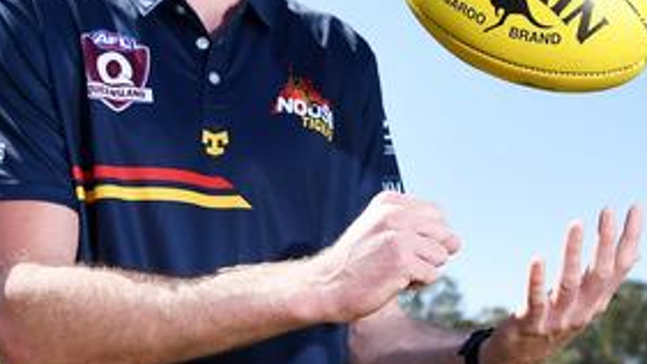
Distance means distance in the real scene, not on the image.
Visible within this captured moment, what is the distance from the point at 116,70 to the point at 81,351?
0.67 meters

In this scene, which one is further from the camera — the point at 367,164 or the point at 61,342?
the point at 367,164

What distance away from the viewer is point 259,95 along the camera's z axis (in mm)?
3049

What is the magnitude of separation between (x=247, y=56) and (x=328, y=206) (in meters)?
0.39

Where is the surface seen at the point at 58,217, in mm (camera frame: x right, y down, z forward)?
(-517, 68, 2730)

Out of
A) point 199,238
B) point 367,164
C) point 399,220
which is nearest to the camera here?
point 399,220

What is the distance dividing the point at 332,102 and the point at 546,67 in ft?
3.76

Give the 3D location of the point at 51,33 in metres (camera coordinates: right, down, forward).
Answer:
(-0.57, -0.32, 2.93)

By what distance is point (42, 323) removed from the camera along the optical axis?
255 cm

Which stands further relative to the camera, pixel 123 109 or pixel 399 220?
pixel 123 109

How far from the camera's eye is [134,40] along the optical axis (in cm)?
298

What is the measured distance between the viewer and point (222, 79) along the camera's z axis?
3001 millimetres

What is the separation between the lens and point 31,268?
103 inches

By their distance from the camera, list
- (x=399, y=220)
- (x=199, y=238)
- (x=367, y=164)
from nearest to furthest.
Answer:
(x=399, y=220) → (x=199, y=238) → (x=367, y=164)

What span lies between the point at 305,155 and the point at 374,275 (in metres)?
0.72

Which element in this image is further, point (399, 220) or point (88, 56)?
point (88, 56)

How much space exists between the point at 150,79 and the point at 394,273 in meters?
0.83

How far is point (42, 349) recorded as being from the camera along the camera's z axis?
256 cm

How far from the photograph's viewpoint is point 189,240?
2.83m

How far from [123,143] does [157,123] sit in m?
0.09

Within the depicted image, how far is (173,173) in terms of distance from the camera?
2.86m

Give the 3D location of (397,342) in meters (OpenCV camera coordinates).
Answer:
(0.17, 0.37, 3.20)

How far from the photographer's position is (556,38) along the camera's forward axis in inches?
164
